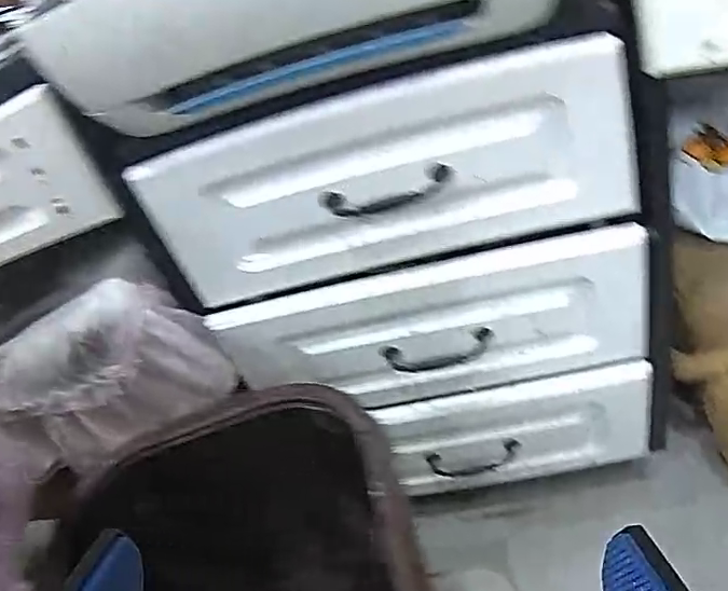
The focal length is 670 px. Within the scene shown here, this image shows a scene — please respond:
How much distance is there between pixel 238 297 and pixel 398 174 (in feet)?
0.680

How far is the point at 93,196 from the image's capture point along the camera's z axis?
567mm

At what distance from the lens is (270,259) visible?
0.619m

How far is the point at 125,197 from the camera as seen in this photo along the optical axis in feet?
1.898

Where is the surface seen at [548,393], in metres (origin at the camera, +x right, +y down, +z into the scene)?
(0.199, 0.103, 0.691)

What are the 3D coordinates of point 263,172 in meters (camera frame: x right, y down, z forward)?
(-0.086, -0.107, 0.560)

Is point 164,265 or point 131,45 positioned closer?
point 131,45

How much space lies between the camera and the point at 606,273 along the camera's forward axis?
59.4 cm

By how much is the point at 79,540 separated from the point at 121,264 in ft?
1.226

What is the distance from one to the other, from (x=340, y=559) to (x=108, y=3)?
43.9cm

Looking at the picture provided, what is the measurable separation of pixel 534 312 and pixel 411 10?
0.318 meters

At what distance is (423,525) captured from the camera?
875mm

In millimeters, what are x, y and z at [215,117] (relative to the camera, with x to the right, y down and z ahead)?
(-124, -151, 535)

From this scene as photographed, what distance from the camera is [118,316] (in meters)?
0.637

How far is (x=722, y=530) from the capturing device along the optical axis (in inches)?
28.18

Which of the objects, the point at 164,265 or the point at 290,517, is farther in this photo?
the point at 164,265

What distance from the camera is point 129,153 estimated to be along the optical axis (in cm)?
55.6

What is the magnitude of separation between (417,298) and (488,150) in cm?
16.2

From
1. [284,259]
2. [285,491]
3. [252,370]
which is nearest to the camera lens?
[285,491]

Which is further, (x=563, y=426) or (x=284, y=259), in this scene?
(x=563, y=426)

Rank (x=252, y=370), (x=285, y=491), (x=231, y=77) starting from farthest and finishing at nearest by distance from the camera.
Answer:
1. (x=252, y=370)
2. (x=231, y=77)
3. (x=285, y=491)

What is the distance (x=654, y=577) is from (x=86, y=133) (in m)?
0.567

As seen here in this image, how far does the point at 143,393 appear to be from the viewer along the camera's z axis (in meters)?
0.675
